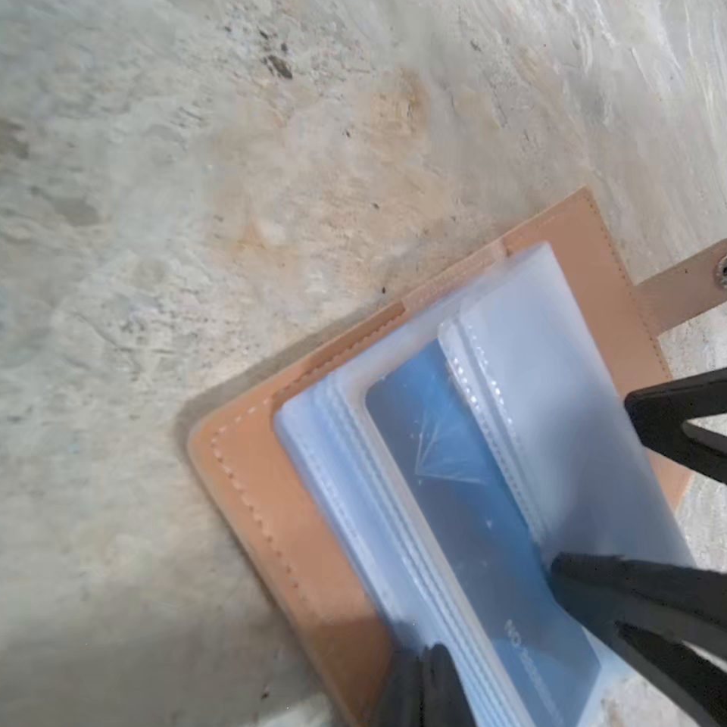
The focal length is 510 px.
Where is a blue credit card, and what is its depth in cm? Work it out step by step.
Position in the image: (420, 414)
Opposite edges: (398, 368), (578, 723)
Apparent size = sqrt((578 - 398)**2 + (723 - 368)**2) = 398 px
Actual size ~ 8.2 cm
Depth = focal length * actual size / apparent size = 510 * 8.2 / 398 = 10.5 cm
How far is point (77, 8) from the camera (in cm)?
9.1
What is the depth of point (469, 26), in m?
0.178
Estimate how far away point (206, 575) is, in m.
0.083
